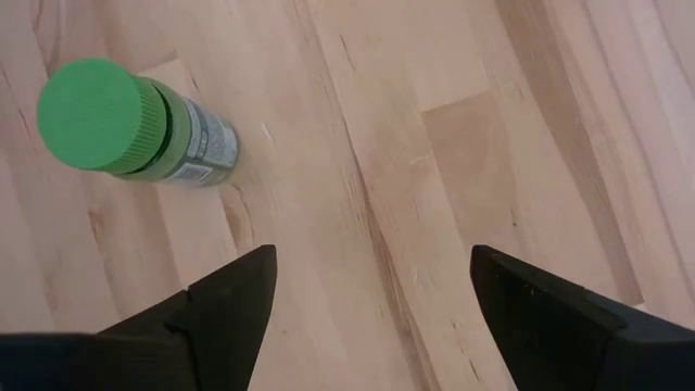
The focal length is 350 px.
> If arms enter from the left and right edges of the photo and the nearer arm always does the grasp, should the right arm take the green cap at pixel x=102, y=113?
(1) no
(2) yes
1
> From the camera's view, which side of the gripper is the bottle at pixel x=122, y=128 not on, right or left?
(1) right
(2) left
1
